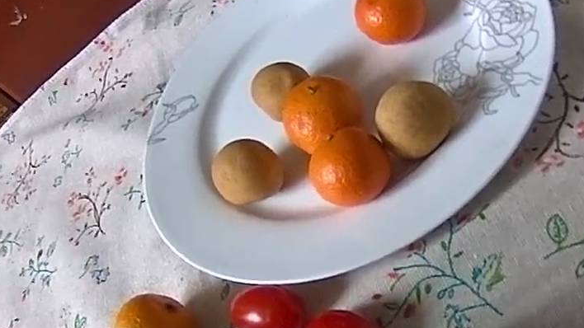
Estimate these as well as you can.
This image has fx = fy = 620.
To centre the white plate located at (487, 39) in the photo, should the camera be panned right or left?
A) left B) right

B

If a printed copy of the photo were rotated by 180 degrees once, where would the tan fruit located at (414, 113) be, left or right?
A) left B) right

A

